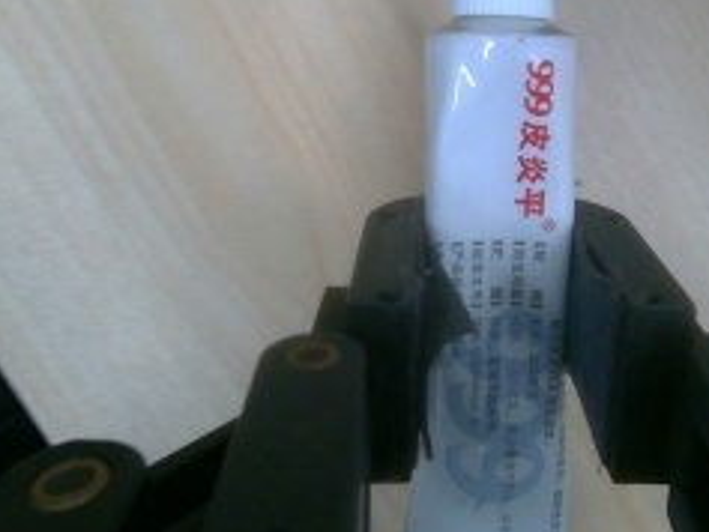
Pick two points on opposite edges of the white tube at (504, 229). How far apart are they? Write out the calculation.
Physical span: about 2.0 cm
Edge pixels: (429, 228), (570, 230)
Apparent span = sqrt((570 - 429)^2 + (230 - 228)^2) = 141 px
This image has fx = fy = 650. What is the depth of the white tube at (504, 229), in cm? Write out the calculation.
Depth = focal length * physical span / apparent span = 650 * 2.0 / 141 = 9.2 cm
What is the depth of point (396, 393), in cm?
7.7
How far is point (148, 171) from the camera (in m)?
0.132
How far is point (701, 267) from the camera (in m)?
0.142
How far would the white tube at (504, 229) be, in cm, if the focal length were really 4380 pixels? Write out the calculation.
Depth = focal length * physical span / apparent span = 4380 * 2.0 / 141 = 62.1 cm
